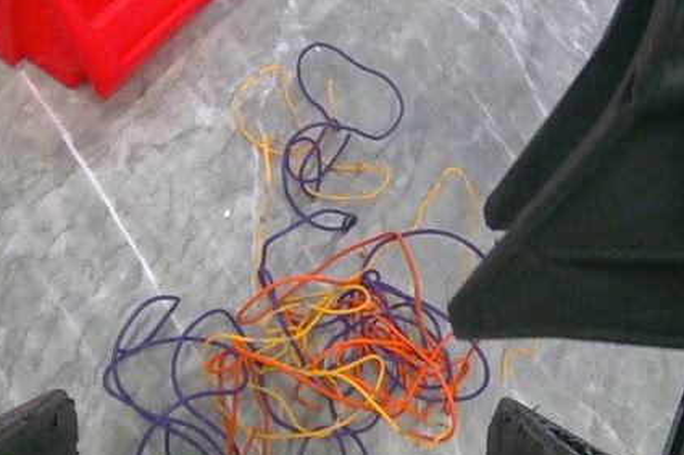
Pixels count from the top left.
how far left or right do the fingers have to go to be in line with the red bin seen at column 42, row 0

left by 10.6 cm

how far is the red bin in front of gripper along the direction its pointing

about 20.2 cm

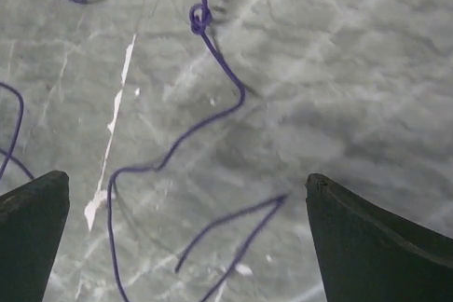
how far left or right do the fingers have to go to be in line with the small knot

right by 0.5 cm

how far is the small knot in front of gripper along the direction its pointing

about 5.5 cm

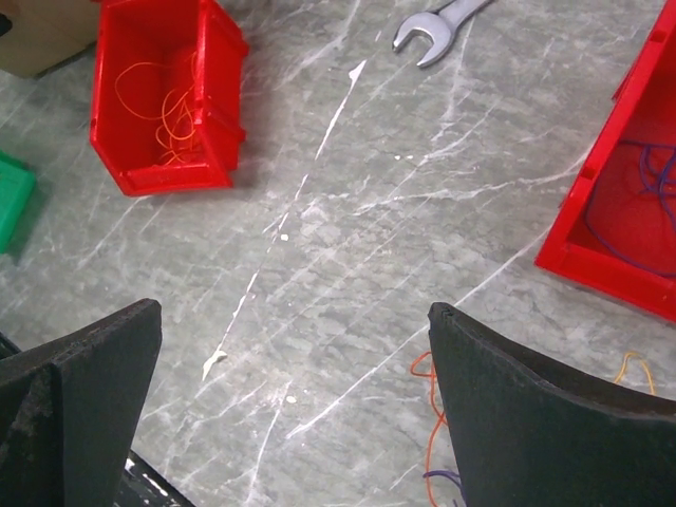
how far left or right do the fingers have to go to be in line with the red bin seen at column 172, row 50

left by 14.3 cm

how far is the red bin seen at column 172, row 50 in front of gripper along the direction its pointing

about 39.5 cm

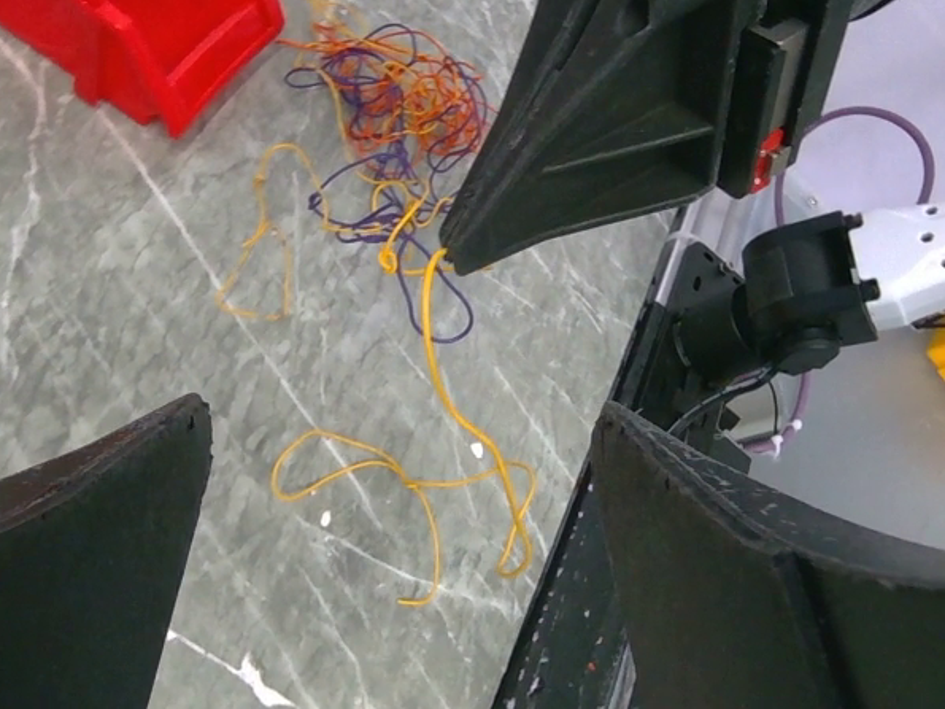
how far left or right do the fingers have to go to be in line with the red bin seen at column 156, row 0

left by 17.1 cm

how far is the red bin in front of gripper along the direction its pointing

about 35.4 cm

